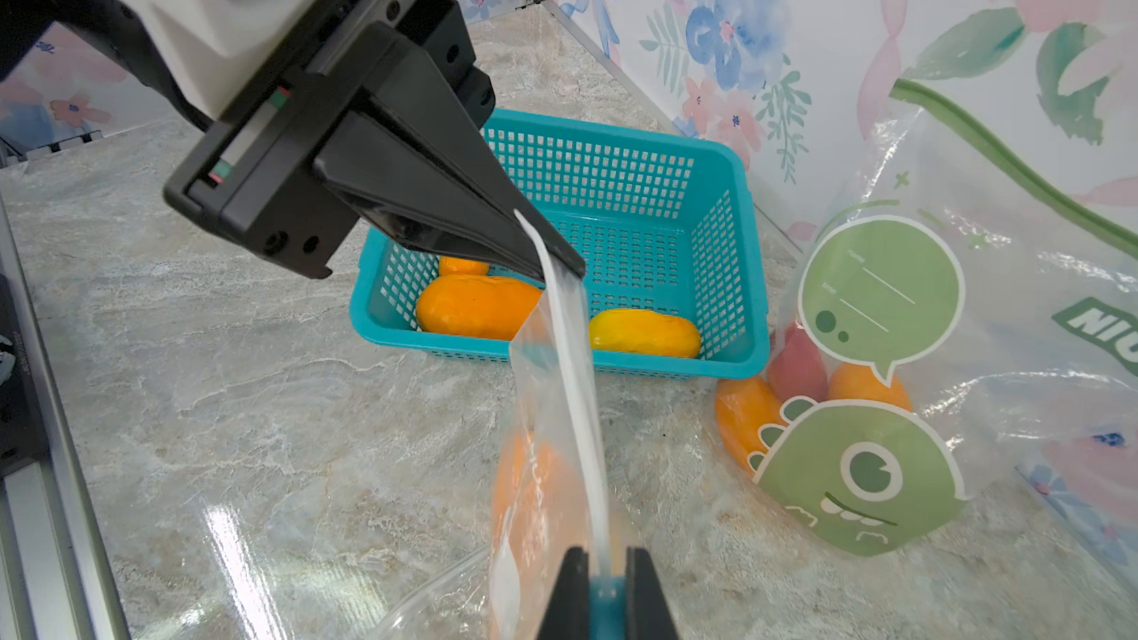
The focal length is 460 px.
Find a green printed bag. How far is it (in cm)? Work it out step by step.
Location: (880, 297)
Opposite edges: (892, 549), (1112, 223)
Size in the image = sqrt((1112 - 892)**2 + (549 - 223)**2) = 393 px
True size ~ 28.2 cm
Distance = focal length * true size / size in the image = 460 * 28.2 / 393 = 33.0 cm
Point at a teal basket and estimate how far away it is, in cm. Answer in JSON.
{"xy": [611, 135], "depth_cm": 50.1}
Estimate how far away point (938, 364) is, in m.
0.344
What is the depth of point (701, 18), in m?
0.588
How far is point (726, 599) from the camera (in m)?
0.405
